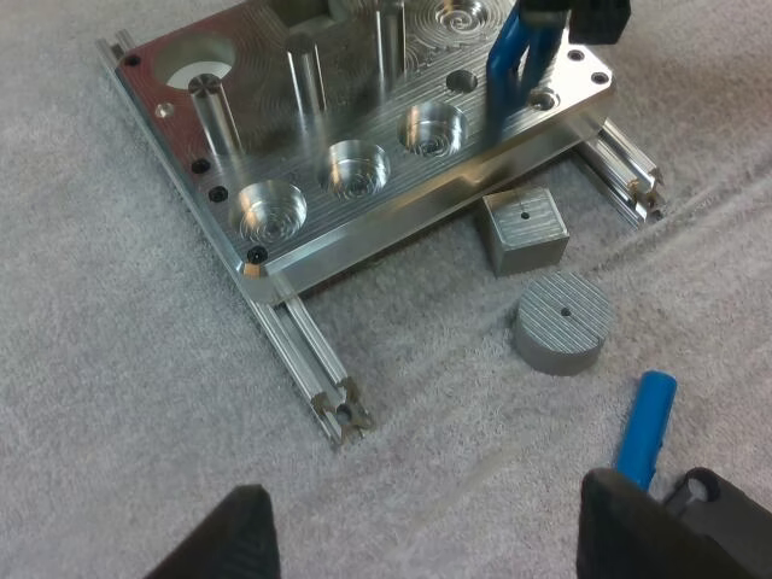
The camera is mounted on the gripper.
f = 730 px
> If the photo is rotated 90 degrees clockwise, which ends up farther left: the metal fixture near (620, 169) or the blue cylinder near (636, 463)?
(A) the blue cylinder (B) the metal fixture
A
> After turning this image 90 degrees to the left, is the metal fixture in the top or bottom half?
(A) bottom (B) top
B
> Would the centre of the photo get closer to the blue cylinder near (636, 463) if the blue cylinder near (636, 463) were nudged slightly leftward?
(A) no (B) yes
B
> To fix the centring error on the metal fixture, should the camera be rotated right or left?
(A) left (B) right
B
